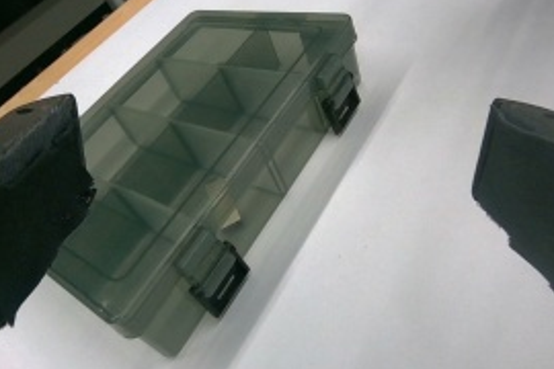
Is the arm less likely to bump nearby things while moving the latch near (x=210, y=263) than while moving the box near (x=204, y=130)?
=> yes
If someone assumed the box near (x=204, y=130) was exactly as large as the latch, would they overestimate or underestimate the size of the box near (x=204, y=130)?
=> underestimate
